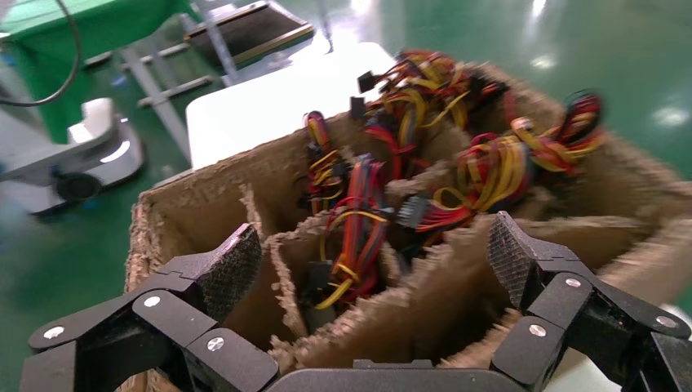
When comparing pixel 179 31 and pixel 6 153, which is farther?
pixel 179 31

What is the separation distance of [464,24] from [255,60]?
1.463m

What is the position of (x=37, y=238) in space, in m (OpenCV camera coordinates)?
(-1.468, 0.180, 1.661)

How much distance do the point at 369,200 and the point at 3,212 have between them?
2.376 meters

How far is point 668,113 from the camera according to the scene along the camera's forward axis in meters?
1.500

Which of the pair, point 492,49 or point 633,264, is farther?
point 492,49

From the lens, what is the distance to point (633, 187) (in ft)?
0.904

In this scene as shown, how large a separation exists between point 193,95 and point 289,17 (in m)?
0.866

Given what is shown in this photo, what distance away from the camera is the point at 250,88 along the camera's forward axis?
981mm

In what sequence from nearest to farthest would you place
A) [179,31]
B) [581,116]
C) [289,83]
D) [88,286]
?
[581,116] → [289,83] → [88,286] → [179,31]

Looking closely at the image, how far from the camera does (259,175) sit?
14.25 inches

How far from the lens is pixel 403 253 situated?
336 mm

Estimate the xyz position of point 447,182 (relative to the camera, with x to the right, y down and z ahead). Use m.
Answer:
(0.094, -0.017, 0.338)

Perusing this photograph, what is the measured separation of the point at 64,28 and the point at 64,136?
371 mm

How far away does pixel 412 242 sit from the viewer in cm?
34.1

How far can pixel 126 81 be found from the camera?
2642 millimetres

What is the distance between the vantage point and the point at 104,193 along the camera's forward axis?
5.855 ft

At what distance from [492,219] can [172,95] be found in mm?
2451

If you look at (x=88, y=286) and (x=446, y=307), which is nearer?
(x=446, y=307)

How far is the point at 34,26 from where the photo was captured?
1.073m

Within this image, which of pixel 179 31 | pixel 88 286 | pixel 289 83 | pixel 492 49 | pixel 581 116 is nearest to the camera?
pixel 581 116

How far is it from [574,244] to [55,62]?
1544 mm

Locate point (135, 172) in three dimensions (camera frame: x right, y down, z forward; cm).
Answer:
(-111.0, -14.1, 183.8)
